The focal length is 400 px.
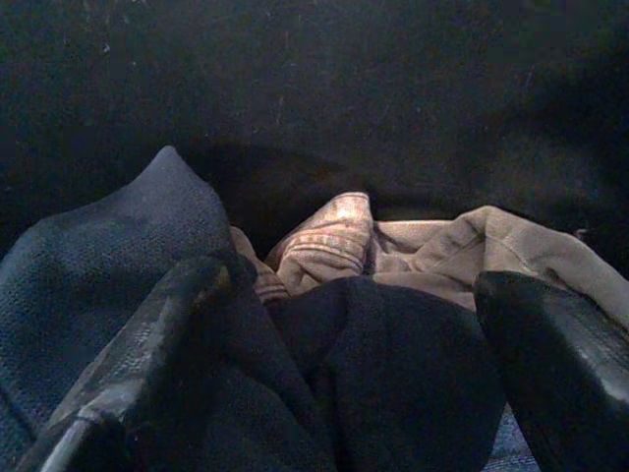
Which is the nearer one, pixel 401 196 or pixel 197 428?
pixel 197 428

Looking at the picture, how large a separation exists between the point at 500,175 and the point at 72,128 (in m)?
0.16

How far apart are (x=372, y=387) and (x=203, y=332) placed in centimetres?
5.0

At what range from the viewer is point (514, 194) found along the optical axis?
0.525 feet

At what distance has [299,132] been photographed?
15.4cm

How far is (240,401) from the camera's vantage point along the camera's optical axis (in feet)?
0.29

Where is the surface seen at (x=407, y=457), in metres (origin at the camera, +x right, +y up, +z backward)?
(0.023, -0.057, -0.103)

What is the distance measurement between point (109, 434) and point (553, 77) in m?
0.15

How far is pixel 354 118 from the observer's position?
0.491 feet

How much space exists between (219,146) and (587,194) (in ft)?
0.47

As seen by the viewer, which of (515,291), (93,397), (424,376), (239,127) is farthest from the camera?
(239,127)

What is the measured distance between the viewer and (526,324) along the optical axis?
0.08 meters

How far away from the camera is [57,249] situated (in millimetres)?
96

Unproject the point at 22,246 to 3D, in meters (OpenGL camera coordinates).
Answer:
(-0.071, -0.003, -0.096)

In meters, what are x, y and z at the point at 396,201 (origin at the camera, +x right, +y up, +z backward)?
(0.034, 0.015, -0.174)

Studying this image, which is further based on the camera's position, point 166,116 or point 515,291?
point 166,116

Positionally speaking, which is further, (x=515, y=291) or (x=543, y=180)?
(x=543, y=180)

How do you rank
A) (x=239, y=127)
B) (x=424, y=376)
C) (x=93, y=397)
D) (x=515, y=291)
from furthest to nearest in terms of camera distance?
(x=239, y=127), (x=424, y=376), (x=515, y=291), (x=93, y=397)

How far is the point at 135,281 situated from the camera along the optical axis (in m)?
0.10

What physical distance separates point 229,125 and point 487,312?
0.11 m

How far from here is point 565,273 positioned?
5.87 inches

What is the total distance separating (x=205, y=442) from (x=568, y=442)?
0.206ft

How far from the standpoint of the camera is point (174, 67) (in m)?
0.14
